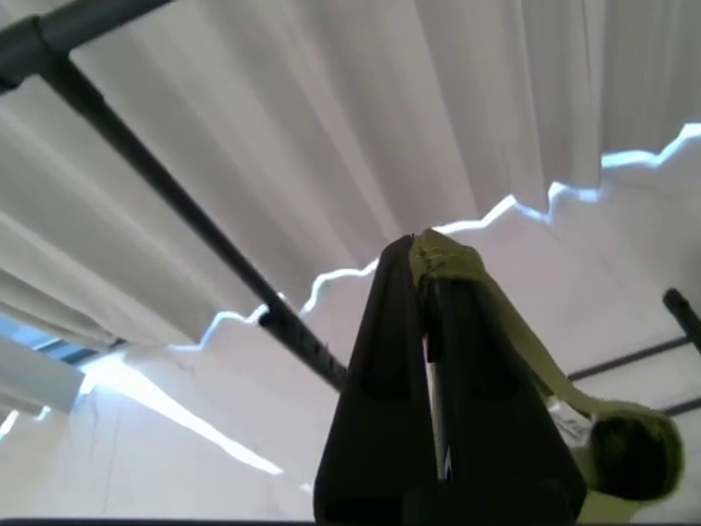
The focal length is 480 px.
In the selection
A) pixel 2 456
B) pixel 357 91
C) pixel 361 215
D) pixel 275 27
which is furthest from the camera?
pixel 2 456

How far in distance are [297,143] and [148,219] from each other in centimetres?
44.8

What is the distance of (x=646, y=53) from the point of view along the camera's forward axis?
1.125m

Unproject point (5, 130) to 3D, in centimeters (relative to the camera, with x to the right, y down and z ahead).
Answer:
(-73.2, -28.1, 104.6)

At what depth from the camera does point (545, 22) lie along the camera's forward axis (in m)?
1.026

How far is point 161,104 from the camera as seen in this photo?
1058mm

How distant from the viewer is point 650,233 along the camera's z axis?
1.266 m

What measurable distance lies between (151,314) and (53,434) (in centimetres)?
59.9

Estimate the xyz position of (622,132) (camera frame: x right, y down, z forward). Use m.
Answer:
(0.791, -0.379, 1.322)

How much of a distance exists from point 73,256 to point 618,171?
5.202ft

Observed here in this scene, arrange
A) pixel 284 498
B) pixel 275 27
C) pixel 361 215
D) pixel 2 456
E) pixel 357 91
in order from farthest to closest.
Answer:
1. pixel 2 456
2. pixel 361 215
3. pixel 284 498
4. pixel 357 91
5. pixel 275 27

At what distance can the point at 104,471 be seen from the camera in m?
1.508

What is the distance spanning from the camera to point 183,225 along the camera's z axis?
4.267 feet

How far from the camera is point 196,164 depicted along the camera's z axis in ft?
3.863

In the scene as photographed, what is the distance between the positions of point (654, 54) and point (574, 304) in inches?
26.02

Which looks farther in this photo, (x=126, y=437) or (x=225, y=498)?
(x=126, y=437)

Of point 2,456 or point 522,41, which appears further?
point 2,456

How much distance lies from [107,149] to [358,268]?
794mm

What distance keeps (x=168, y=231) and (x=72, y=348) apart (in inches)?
31.45

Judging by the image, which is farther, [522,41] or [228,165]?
[228,165]

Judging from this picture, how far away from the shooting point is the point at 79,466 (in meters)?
1.552

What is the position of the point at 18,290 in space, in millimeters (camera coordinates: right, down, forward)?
(-952, 78, 1412)

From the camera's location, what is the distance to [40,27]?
0.337 metres
